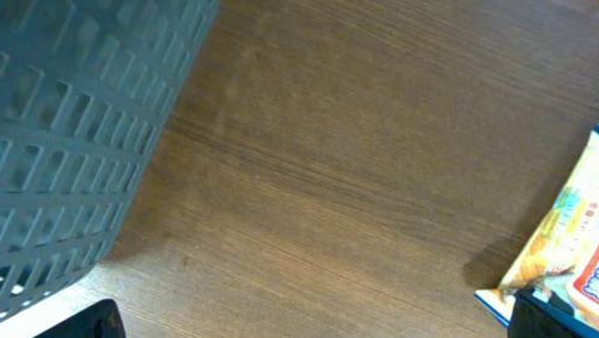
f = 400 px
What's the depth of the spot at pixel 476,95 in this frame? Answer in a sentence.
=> The depth of the spot at pixel 476,95 is 15 inches.
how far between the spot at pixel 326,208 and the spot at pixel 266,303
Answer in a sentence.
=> The segment joining the spot at pixel 326,208 and the spot at pixel 266,303 has a length of 4 inches.
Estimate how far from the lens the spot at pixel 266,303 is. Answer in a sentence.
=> The spot at pixel 266,303 lies at roughly 15 inches from the camera.
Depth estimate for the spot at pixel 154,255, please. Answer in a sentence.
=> The distance between the lens and the spot at pixel 154,255 is 15 inches.
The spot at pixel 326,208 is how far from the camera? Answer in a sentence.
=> Measured from the camera, the spot at pixel 326,208 is 15 inches away.
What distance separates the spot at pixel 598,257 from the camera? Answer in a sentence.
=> The spot at pixel 598,257 sits 14 inches from the camera.
